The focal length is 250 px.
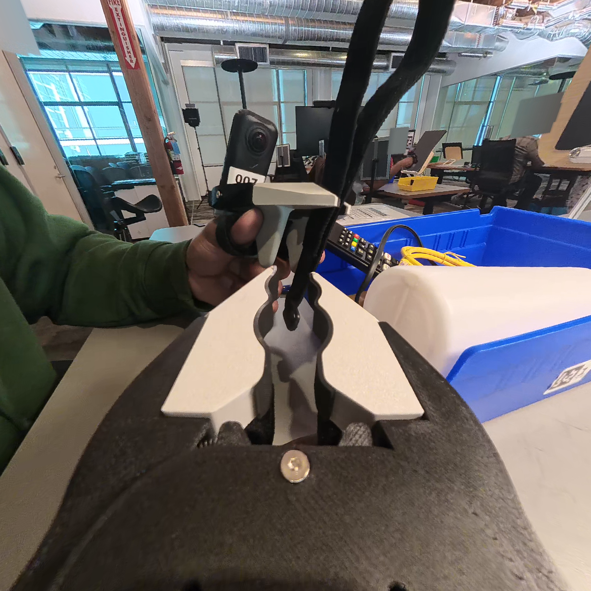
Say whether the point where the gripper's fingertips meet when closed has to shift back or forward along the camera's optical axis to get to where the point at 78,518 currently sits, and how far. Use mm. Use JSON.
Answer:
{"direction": "back", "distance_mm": 107}

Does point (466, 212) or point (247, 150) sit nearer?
point (247, 150)

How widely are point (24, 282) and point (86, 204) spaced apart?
4.734 meters

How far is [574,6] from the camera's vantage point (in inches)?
152.70

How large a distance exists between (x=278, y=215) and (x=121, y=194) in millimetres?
4137

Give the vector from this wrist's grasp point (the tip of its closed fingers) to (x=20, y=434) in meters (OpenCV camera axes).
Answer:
(-0.221, 0.129, 0.049)

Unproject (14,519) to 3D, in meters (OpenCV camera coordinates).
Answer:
(-0.168, 0.134, 0.148)

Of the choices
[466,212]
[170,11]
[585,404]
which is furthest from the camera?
[170,11]

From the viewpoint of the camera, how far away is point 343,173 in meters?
0.135

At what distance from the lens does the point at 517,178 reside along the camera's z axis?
2898mm

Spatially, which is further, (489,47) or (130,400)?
(489,47)

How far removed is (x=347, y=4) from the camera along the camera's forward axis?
3.653 m

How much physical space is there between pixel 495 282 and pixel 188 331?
165 millimetres

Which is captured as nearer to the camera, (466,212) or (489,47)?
(466,212)

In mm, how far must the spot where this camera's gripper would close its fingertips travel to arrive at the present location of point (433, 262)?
266

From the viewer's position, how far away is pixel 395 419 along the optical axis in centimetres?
6.4

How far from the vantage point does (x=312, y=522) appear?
4.3 cm

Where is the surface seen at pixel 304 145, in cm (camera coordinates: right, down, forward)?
(18.0, -296.8, 490.5)

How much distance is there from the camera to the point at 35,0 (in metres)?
2.665

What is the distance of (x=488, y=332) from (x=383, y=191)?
8.492 ft

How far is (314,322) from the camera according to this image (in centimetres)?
11.2

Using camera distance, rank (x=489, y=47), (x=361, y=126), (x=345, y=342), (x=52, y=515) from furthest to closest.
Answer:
(x=489, y=47), (x=52, y=515), (x=361, y=126), (x=345, y=342)

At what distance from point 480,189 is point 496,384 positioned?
164.71 inches

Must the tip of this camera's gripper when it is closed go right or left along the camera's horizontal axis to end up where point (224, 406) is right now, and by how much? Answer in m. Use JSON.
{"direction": "left", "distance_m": 0.017}

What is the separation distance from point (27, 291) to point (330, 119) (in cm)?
580.7

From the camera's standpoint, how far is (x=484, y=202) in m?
3.412

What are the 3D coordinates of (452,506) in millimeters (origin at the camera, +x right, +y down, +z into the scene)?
(29, 39, 45)
